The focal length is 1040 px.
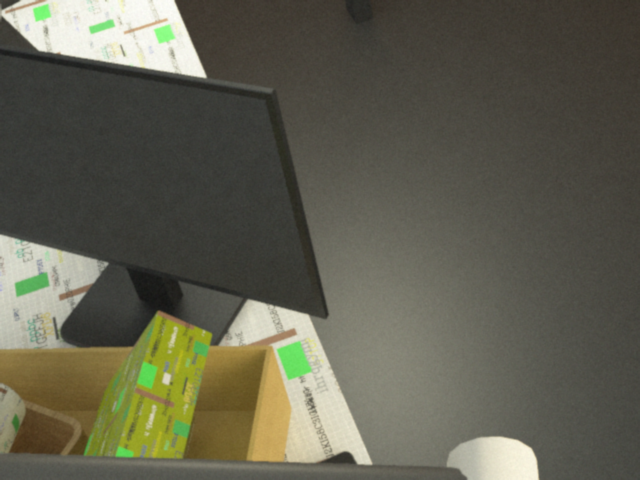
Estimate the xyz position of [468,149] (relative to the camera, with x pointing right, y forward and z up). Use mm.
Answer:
(354, 2489, 216)

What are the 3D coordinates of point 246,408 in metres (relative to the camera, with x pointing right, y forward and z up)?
(-0.087, 1.238, -0.200)

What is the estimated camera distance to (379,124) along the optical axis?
260.8cm

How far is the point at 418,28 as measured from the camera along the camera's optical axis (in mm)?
2869

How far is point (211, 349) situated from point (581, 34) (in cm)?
188.3

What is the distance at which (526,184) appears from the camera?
237.5cm

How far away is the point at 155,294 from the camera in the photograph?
4.462 feet

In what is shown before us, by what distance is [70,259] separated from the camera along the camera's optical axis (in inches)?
58.26

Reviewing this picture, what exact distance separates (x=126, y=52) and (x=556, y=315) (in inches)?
38.69

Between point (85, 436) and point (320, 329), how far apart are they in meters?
1.046

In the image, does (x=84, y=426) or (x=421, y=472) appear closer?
(x=421, y=472)

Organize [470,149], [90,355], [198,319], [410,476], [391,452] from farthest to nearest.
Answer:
[470,149] → [391,452] → [198,319] → [90,355] → [410,476]

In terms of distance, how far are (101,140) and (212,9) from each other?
204.1 cm

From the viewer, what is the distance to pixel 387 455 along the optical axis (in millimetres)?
1934

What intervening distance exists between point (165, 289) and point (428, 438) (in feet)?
2.585

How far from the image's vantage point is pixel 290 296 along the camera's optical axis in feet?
3.961

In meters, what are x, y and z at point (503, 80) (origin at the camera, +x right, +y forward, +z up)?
(0.466, 2.651, 0.405)

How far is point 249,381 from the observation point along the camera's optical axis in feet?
3.930

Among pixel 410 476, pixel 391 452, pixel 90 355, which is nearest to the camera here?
pixel 410 476

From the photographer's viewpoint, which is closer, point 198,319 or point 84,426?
point 84,426

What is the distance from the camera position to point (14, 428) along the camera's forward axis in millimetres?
1128

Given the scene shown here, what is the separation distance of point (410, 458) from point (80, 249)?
845 millimetres

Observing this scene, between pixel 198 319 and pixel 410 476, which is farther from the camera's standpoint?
pixel 198 319
